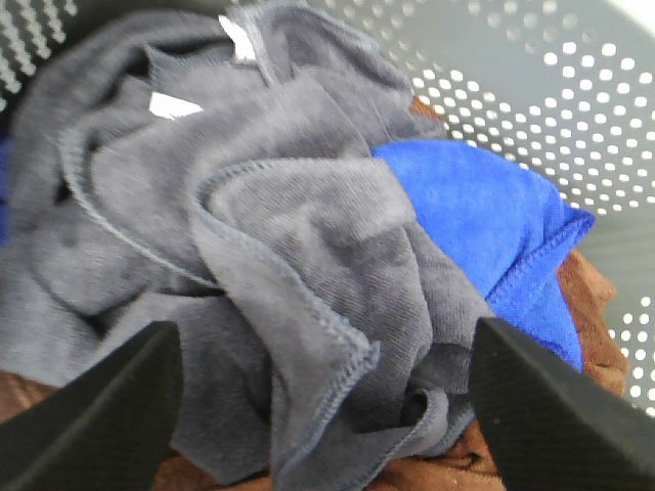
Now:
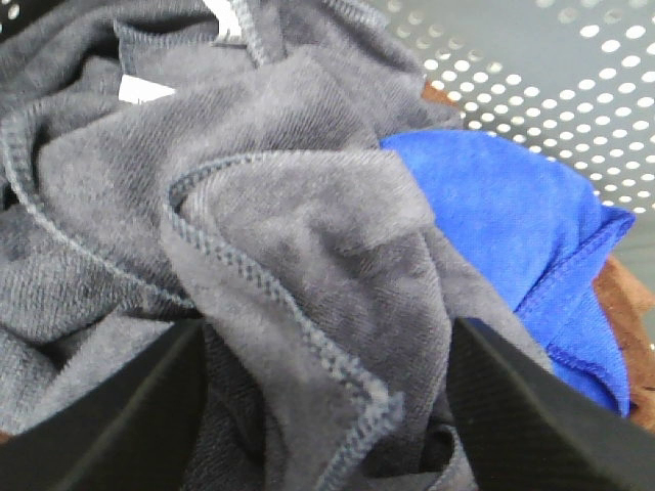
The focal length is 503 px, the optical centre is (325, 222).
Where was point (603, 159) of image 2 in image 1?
[568, 166]
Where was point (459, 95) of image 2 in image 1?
[442, 109]
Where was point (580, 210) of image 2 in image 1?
[546, 210]
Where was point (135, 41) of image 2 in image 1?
[165, 63]
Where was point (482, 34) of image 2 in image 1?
[460, 58]
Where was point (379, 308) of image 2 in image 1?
[367, 291]
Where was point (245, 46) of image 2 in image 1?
[257, 68]
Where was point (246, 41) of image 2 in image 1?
[258, 63]
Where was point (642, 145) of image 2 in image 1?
[600, 155]
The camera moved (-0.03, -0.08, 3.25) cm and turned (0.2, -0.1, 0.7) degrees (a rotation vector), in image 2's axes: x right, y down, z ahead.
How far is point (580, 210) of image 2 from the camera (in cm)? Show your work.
Same point in image 1: (546, 210)
Lens distortion: small
Corrected for the turn = (546, 210) rotated by (-0.2, 0.1, -0.7) degrees = (547, 209)
Shift in x = 547 - 580 = -33 px
Pixels from centre = 547 - 325 = 222 px
Depth = (focal length * move right - pixels from centre * move ahead) / shift = (503 * (-0.03) - 222 * 3.25) / (-33) = (-15.09 - 721.5) / (-33) = -736.59 / (-33) = 22.3 cm
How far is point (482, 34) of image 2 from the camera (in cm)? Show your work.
Same point in image 1: (460, 58)
Lens distortion: small
Corrected for the turn = (460, 58) rotated by (-0.2, 0.1, -0.7) degrees = (459, 58)
Shift in y = 58 - 34 = 24 px
Pixels from centre = 58 - 222 = -164 px
Depth = (focal length * move down - pixels from centre * move ahead) / shift = (503 * (-0.08) - (-164) * 3.25) / 24 = (-40.24 - (-533)) / 24 = 492.76 / 24 = 20.5 cm
